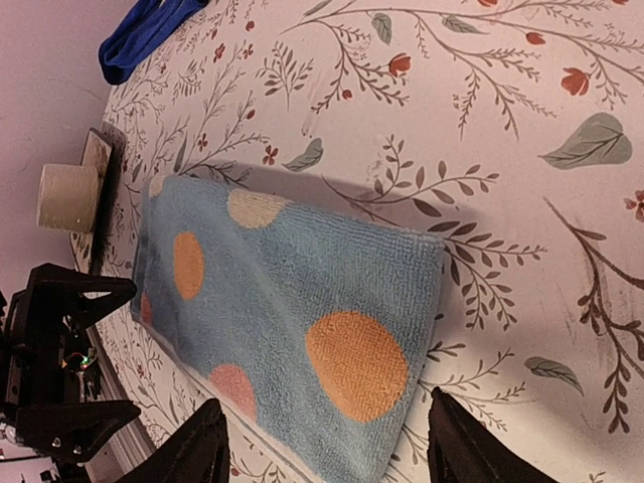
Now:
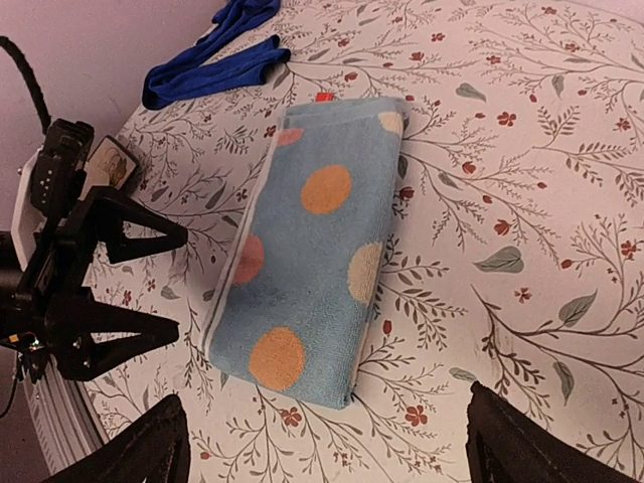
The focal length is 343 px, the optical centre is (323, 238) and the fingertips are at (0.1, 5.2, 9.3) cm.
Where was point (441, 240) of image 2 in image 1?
[474, 127]
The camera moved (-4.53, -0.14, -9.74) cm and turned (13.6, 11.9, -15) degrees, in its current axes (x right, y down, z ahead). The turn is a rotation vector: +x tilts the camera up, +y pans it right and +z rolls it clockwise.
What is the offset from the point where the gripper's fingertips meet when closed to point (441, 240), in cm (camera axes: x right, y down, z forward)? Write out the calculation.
In image 1: (474, 127)
Lens distortion: too large to triangulate
Depth ≈ 23.1 cm
Right of the camera ≈ 8.2 cm
Down from the camera ≈ 0.2 cm
Offset = (right, down, depth) - fingertips = (8.2, 0.2, 23.1) - (0.1, 5.2, 9.3) = (8.1, -5.0, 13.8) cm
Between the fingers? no
